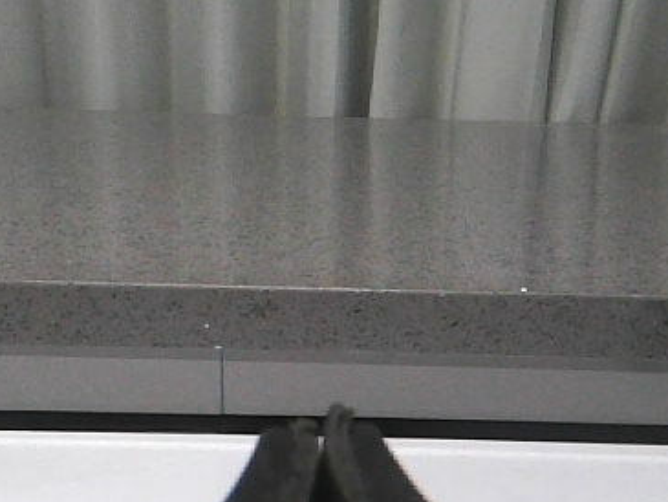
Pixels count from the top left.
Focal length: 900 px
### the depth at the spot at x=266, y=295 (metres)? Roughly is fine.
0.50 m from the camera.

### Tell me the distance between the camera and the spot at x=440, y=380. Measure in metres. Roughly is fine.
0.53 m.

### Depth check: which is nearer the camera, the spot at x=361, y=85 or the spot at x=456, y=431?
Going with the spot at x=456, y=431.

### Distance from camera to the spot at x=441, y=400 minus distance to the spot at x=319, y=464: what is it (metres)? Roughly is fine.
It's 0.44 m farther away.

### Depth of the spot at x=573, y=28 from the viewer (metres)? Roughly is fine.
1.11 m from the camera.

